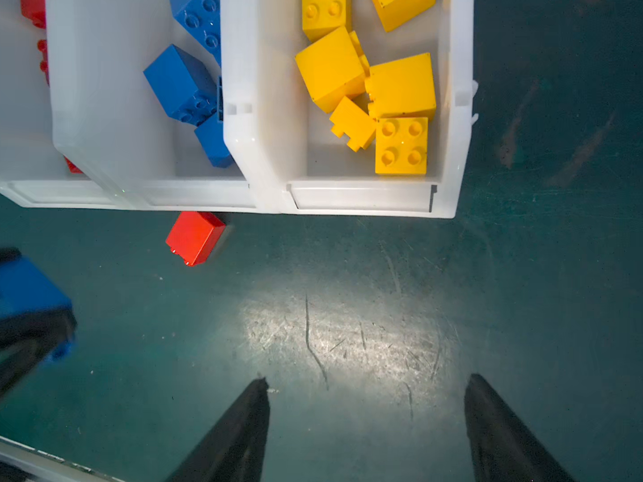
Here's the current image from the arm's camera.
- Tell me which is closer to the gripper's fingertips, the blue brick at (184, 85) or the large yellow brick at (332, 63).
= large yellow brick
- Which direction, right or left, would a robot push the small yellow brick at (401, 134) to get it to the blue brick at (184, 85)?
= left
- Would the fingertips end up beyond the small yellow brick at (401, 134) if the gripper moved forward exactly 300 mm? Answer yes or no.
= yes
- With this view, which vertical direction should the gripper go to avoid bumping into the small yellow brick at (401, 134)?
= down
